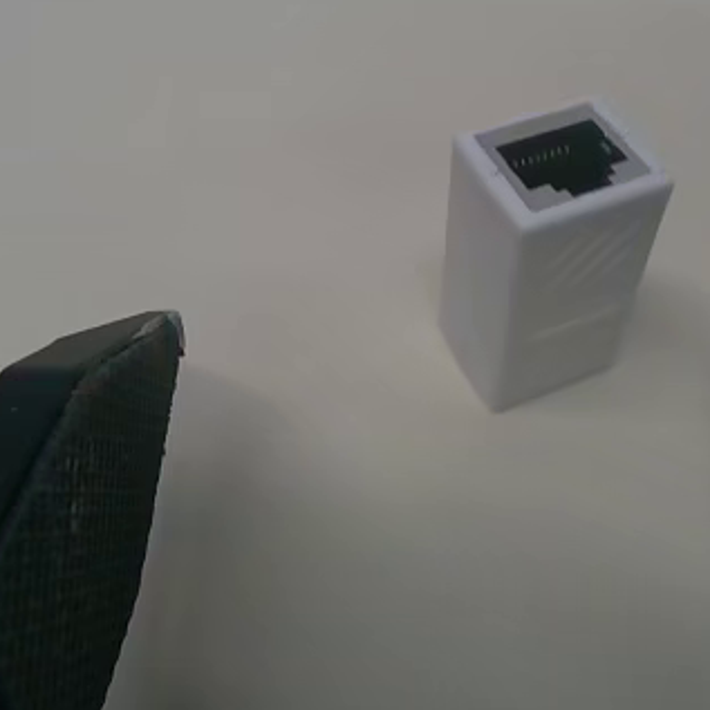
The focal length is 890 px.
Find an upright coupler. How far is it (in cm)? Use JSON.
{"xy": [549, 254], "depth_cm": 9.9}
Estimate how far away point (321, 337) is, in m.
0.128
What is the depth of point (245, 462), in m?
0.114
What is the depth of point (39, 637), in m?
0.062
